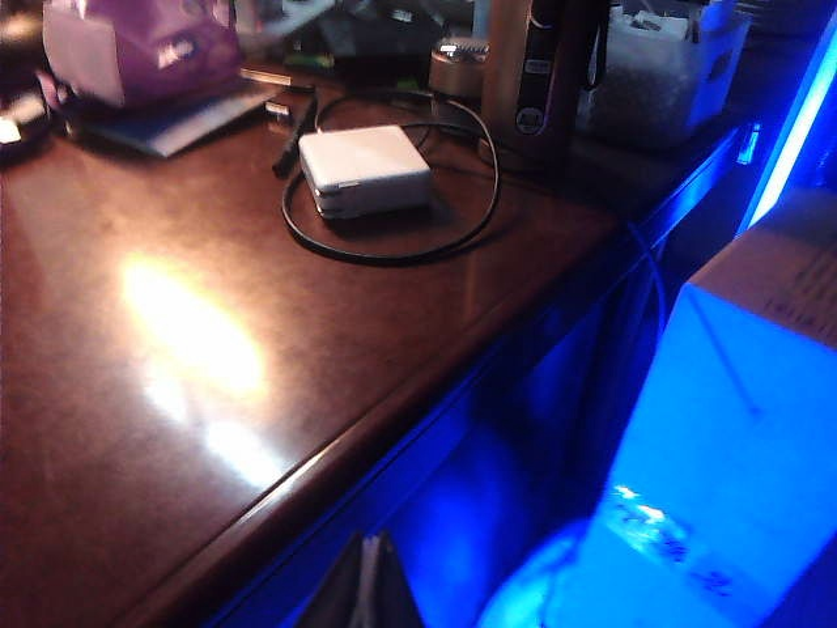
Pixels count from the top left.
Prompt: Across, is the white power adapter bigger than 200 mm? Return a boolean.
Response: False

Prompt: How far does the camera sit from the cardboard box? Answer in a sentence.
Response: The depth is 352 mm.

